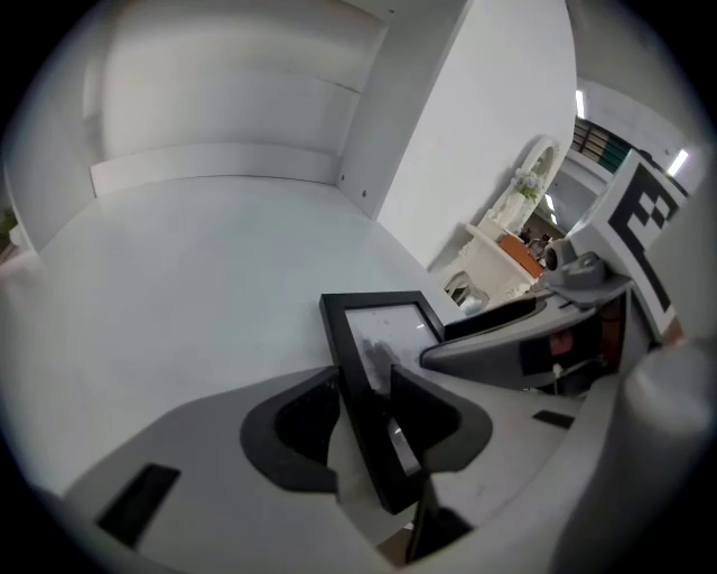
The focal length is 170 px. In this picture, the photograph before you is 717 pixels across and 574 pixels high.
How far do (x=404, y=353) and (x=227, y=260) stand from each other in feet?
0.604

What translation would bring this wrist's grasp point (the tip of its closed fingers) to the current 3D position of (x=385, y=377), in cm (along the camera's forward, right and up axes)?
(0.5, 0.9, -1.5)

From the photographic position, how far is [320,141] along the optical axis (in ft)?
1.198

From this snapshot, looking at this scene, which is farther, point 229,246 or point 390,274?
point 390,274

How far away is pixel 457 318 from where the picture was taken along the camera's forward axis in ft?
0.643

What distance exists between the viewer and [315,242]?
20.9 centimetres

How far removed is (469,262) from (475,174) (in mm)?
473

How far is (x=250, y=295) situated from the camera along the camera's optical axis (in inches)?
4.92

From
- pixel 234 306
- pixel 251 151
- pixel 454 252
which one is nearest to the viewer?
pixel 234 306

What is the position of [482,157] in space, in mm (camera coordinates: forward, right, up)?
(558, 540, 575)

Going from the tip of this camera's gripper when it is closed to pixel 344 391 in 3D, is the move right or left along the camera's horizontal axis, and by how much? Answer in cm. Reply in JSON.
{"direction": "left", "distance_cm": 2.0}

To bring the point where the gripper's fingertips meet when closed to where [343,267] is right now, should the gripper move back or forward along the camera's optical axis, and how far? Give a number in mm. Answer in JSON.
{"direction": "forward", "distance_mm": 82}

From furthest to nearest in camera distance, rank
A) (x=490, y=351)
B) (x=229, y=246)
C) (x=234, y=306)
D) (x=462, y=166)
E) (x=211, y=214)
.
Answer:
1. (x=462, y=166)
2. (x=211, y=214)
3. (x=229, y=246)
4. (x=234, y=306)
5. (x=490, y=351)

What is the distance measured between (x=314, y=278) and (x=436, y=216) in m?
0.760

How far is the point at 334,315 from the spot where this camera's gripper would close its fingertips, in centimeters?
4.4

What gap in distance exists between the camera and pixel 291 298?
0.452ft

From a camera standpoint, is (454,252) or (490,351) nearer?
(490,351)

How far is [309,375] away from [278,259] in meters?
0.121

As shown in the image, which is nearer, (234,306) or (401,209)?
(234,306)

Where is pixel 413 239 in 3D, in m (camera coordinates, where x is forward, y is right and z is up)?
(0.779, 0.248, 0.219)

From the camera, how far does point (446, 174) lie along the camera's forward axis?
57.1 cm

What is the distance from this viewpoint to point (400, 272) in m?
0.224

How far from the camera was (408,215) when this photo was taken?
2.164 feet

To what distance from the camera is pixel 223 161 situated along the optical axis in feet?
0.903

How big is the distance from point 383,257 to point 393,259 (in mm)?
17

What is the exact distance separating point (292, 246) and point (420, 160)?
57.0 centimetres

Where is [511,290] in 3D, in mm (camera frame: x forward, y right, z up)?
(701, 763, -31)
